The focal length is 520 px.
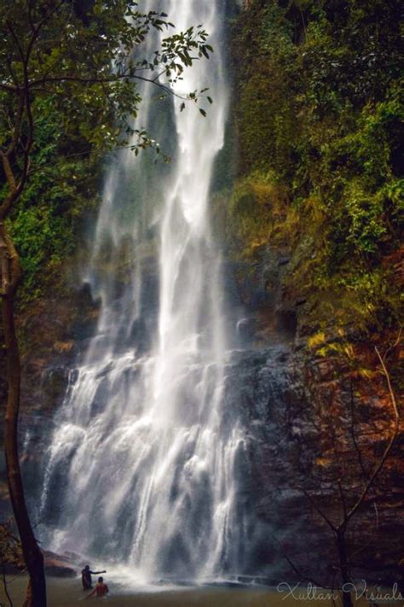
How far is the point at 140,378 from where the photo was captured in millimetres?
17078

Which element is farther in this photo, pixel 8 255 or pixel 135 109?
pixel 135 109

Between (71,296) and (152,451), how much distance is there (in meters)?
9.52

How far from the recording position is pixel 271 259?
1809 cm

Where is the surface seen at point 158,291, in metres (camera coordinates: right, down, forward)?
(-1.73, -0.48, 21.05)

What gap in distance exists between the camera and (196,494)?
12773mm

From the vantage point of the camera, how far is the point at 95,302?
70.8ft

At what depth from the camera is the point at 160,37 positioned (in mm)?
28328

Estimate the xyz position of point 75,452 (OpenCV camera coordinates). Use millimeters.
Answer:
(-3765, 4437, 15562)

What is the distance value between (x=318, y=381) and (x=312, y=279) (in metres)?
3.34

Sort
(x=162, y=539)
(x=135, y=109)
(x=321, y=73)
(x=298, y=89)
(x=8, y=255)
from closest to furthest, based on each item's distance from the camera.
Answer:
(x=8, y=255), (x=135, y=109), (x=162, y=539), (x=321, y=73), (x=298, y=89)

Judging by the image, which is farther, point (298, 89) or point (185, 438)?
point (298, 89)

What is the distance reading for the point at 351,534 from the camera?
35.4 feet

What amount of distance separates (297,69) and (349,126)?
560 cm

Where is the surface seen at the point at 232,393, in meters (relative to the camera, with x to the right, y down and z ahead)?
(0.82, 2.44, 14.16)

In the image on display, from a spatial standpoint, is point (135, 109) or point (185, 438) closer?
point (135, 109)

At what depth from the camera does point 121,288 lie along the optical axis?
71.2 feet

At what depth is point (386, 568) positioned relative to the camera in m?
10.4

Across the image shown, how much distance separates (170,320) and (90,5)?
2015cm

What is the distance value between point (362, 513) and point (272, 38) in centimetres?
1963

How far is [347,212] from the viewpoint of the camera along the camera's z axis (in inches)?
553

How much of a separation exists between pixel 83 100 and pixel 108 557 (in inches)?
405

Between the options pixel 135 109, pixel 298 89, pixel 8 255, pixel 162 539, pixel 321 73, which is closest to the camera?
pixel 8 255
